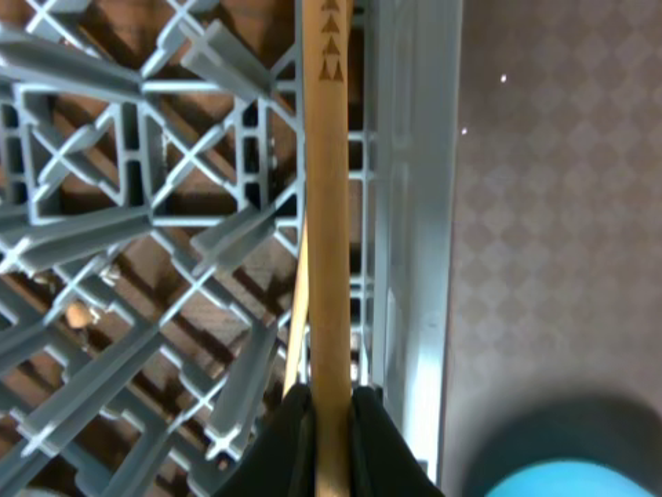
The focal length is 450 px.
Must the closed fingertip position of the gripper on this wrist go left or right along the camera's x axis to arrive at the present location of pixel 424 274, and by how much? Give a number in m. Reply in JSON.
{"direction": "right", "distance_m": 0.023}

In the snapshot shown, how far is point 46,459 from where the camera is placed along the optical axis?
0.205m

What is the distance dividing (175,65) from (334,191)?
142 mm

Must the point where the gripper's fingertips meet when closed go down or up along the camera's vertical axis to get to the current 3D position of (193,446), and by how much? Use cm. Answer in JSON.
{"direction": "down", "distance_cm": 6.3}

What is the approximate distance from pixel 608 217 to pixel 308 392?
0.176 metres

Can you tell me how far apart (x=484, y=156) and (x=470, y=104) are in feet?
0.076

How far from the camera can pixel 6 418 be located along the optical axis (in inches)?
8.78

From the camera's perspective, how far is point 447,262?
0.351 ft

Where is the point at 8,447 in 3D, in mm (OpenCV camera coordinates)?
(-164, 101, 226)

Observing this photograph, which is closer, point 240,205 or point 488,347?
point 240,205

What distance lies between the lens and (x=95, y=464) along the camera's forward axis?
0.218 metres

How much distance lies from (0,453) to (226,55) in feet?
0.775

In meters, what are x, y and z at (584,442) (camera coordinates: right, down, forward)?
(0.127, 0.097, 0.222)

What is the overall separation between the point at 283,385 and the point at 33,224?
132 mm

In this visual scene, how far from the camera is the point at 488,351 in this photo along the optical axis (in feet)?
0.700

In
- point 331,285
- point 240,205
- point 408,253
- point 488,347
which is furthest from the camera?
point 488,347

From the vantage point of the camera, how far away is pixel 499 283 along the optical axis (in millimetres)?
207

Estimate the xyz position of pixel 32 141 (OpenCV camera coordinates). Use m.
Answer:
(-0.123, -0.044, 0.184)

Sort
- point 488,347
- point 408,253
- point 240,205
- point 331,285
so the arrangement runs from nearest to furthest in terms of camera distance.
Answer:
point 331,285 → point 408,253 → point 240,205 → point 488,347

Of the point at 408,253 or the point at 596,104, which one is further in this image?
the point at 596,104

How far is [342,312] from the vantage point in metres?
0.079

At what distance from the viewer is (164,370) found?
21.8 centimetres

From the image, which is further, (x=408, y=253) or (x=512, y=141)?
(x=512, y=141)

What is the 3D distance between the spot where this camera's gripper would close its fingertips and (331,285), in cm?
3.2

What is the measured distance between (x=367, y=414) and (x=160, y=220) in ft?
0.468

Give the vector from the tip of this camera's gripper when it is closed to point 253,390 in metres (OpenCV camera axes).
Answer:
(-0.025, 0.013, 0.053)

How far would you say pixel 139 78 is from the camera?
177 mm
